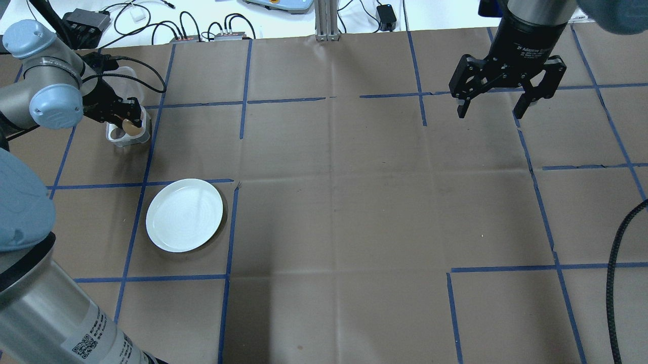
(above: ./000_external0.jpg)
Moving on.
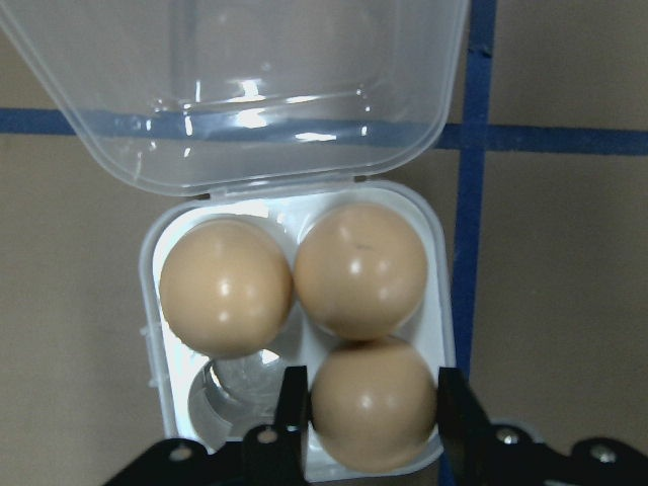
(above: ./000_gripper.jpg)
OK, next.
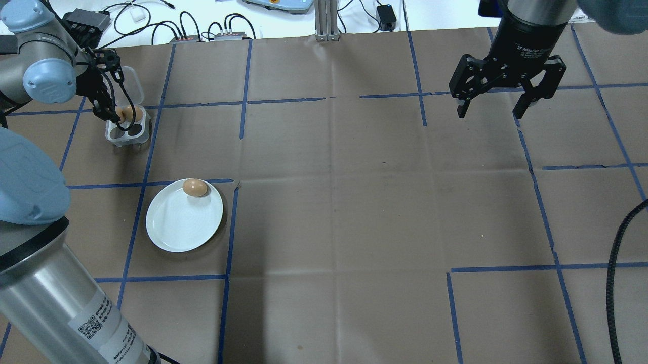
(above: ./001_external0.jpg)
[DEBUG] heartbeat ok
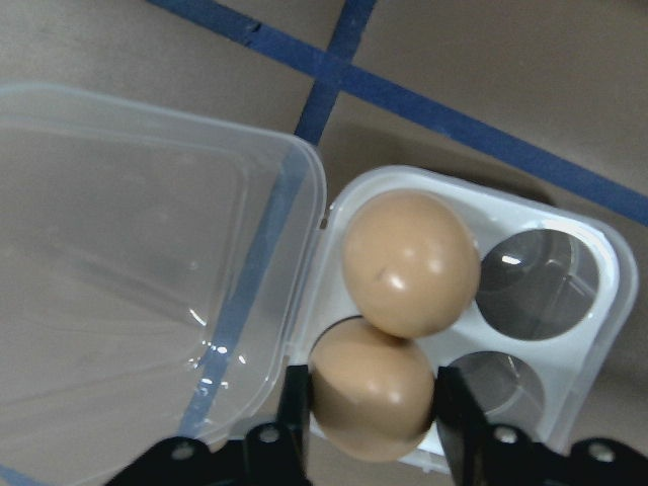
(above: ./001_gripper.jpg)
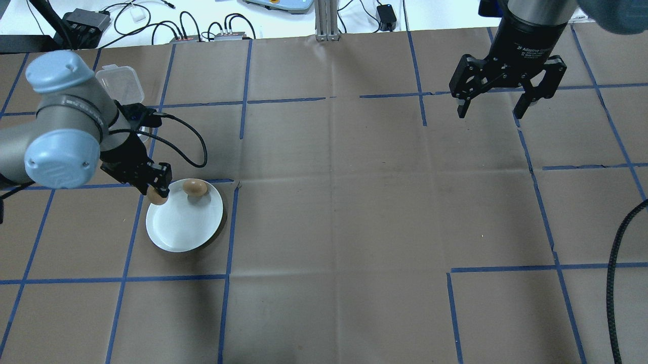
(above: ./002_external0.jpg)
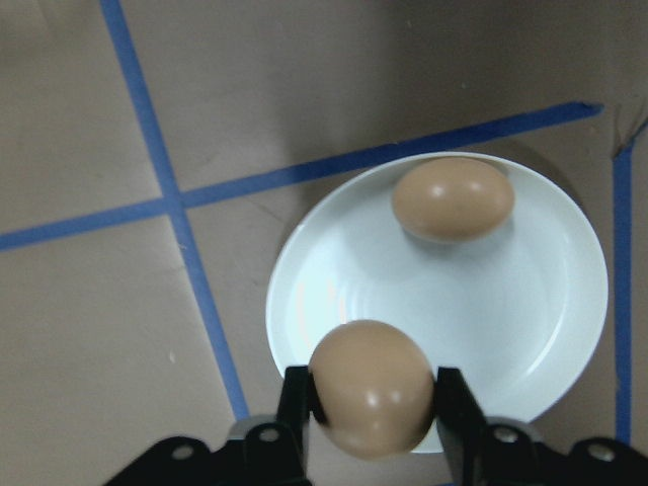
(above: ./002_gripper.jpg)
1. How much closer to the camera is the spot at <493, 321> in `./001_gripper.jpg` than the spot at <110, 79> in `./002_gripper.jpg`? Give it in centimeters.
6.7 centimeters
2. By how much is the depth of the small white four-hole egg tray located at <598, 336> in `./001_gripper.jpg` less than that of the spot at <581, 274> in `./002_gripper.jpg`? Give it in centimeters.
9.7 centimeters
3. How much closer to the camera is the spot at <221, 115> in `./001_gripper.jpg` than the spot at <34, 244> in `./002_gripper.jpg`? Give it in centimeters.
8.6 centimeters
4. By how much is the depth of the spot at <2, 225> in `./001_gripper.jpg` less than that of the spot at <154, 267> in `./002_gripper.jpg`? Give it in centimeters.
7.3 centimeters
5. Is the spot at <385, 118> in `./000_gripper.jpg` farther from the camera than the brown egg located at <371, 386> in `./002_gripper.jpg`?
Yes
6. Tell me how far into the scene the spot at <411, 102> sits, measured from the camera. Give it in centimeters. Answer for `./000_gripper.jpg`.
18.2 centimeters
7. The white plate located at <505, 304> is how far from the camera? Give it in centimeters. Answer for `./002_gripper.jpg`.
26.8 centimeters
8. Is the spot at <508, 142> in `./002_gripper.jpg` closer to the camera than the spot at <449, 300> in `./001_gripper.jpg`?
No
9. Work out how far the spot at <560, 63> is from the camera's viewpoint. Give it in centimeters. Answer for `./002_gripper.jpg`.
23.1 centimeters
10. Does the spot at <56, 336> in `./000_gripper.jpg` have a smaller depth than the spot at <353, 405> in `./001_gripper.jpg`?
No
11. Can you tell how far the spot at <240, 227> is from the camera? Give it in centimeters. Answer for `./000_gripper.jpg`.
14.8 centimeters
